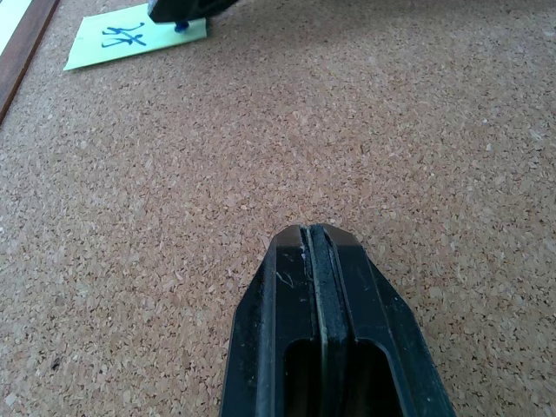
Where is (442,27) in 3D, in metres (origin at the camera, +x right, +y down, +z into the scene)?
(0.075, -0.084, 0.154)

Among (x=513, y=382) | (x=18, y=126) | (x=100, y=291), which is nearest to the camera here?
(x=513, y=382)

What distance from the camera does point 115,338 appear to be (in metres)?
0.101

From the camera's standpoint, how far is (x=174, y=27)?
181 mm

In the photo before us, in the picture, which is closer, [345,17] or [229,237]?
[229,237]

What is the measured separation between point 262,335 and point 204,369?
0.141 feet

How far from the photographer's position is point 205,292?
10.5 cm

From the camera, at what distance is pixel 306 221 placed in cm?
11.3

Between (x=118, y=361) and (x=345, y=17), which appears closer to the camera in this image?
(x=118, y=361)

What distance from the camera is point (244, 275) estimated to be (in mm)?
106

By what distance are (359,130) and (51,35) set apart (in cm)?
18.6

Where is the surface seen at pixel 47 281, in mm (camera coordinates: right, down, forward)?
(-78, 24, 114)

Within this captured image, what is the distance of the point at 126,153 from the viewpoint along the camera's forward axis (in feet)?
0.458

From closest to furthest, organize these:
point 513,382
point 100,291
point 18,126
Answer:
1. point 513,382
2. point 100,291
3. point 18,126

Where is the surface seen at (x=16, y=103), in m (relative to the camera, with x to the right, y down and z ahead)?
(-0.128, -0.053, 0.165)

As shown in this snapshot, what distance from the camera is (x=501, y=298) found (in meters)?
0.094

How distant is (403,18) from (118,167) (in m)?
0.146

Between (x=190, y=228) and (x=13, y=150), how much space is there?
0.321 feet

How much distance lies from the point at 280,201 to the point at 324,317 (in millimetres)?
62

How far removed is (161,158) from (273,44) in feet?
0.257

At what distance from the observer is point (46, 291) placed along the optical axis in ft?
0.370

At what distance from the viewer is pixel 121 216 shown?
0.124m

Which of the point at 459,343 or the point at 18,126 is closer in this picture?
the point at 459,343
